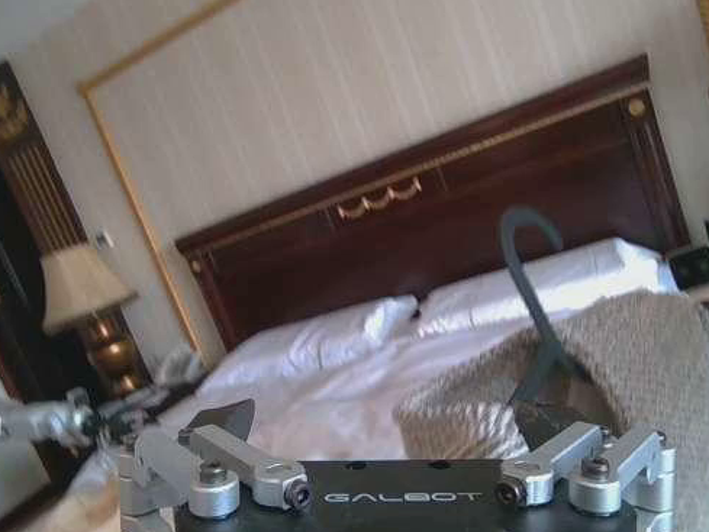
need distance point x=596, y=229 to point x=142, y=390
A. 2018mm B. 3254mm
A.
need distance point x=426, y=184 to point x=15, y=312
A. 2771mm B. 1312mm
A.
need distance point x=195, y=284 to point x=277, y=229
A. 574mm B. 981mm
A.
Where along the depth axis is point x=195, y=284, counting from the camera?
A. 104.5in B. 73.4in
A.
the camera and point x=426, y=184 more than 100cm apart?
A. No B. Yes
B.
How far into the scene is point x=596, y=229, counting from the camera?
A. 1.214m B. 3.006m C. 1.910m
C.
